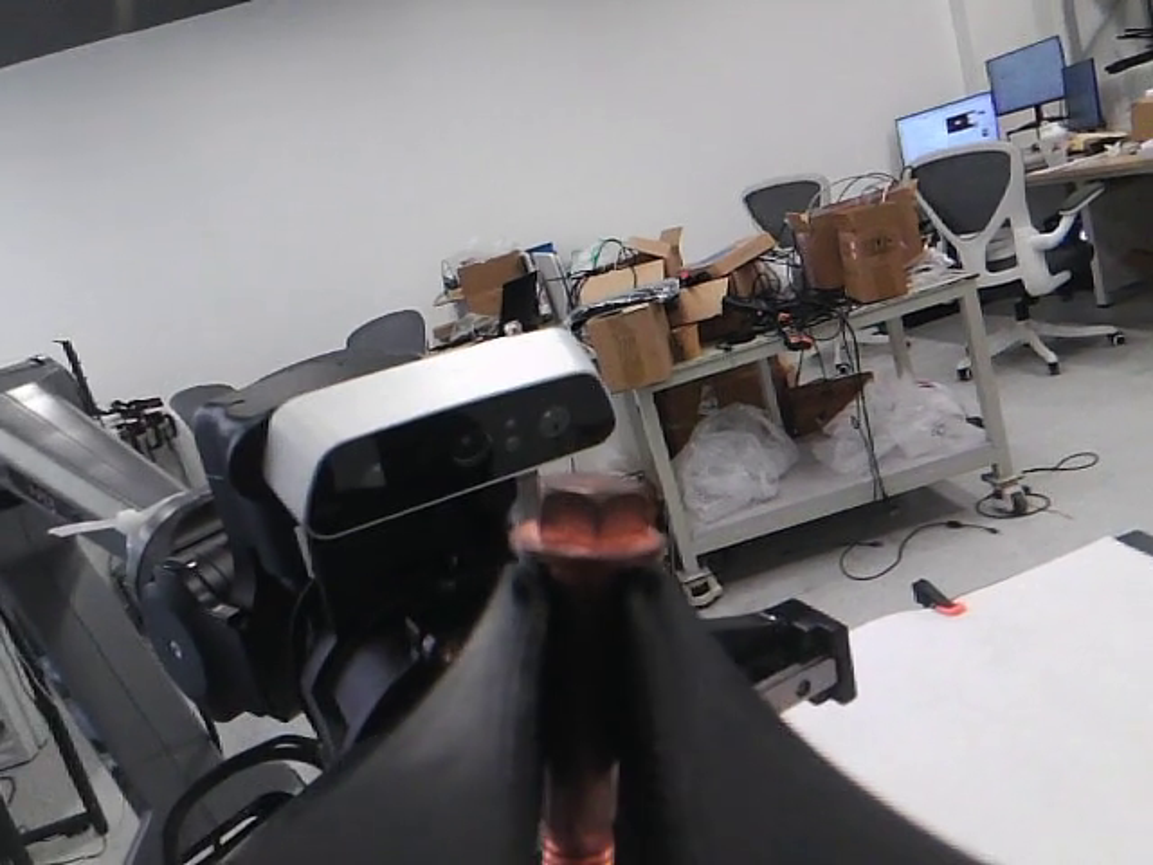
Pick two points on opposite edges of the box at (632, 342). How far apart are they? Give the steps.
True size ≈ 20.3 cm
Edges: (622, 311), (646, 385)
Apparent size = sqrt((646 - 622)^2 + (385 - 311)^2) = 78 px
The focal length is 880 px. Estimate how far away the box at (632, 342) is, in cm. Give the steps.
Distance from the camera = focal length * true size / apparent size = 880 * 20.3 / 78 = 229.0 cm
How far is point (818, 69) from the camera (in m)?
4.023
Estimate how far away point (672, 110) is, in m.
3.913
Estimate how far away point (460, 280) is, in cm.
359.6
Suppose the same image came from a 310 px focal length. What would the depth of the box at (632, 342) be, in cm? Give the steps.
Distance from the camera = focal length * true size / apparent size = 310 * 20.3 / 78 = 80.7 cm
